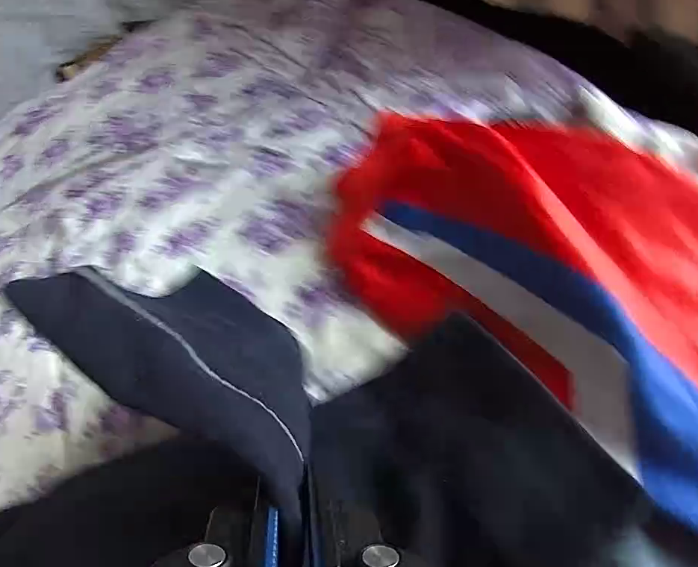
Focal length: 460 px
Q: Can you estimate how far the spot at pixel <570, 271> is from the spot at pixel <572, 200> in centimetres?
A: About 4.7 centimeters.
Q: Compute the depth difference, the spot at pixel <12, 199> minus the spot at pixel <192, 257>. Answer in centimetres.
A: About 12.2 centimeters.
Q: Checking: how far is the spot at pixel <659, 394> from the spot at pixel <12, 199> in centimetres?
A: About 67.0 centimeters.
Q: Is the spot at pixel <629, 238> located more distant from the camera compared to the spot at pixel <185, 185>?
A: No.
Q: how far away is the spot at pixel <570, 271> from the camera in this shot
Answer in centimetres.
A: About 19.6 centimeters.
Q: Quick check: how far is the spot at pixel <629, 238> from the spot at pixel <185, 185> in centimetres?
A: About 39.5 centimeters.
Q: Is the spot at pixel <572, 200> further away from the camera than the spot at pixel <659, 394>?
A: Yes.
